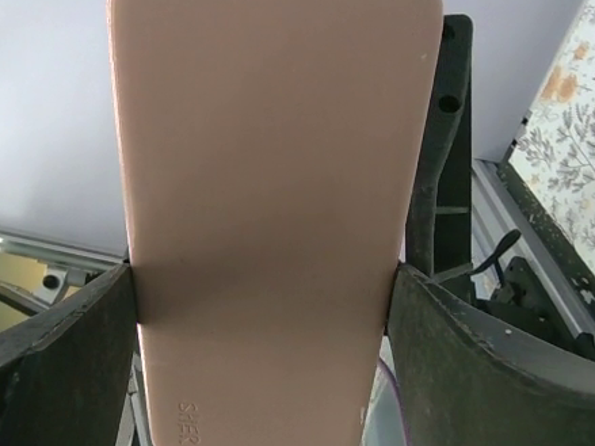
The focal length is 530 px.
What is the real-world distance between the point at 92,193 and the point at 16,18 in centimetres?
26.5

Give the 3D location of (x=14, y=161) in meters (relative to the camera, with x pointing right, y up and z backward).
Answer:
(-0.427, 0.092, -0.770)

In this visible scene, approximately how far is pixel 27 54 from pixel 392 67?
713 mm

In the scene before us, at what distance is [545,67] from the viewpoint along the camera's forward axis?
0.67m

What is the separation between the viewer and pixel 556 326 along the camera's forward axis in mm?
486

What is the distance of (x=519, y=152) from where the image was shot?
2.063 ft

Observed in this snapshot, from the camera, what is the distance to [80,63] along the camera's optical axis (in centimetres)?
68.8

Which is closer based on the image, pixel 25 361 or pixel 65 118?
pixel 25 361

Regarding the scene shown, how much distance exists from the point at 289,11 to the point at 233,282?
68mm

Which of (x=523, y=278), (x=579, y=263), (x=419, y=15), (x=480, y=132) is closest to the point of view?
(x=419, y=15)

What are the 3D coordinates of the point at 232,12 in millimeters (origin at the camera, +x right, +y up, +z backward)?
(-13, 43, -107)

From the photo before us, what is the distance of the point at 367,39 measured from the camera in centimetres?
11.1

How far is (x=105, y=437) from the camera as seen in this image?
116 mm

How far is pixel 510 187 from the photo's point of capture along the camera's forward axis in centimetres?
64.5

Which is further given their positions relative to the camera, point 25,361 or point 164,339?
point 164,339

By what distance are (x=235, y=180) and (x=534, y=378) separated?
3.00 inches

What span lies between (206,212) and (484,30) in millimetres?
628

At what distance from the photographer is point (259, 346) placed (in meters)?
0.15

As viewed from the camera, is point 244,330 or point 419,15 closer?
point 419,15

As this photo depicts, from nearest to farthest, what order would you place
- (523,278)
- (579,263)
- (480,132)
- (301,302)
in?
(301,302) < (579,263) < (523,278) < (480,132)

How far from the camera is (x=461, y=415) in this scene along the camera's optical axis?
95 mm

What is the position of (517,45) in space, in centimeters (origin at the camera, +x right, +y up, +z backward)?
(27.1, 22.0, -66.3)
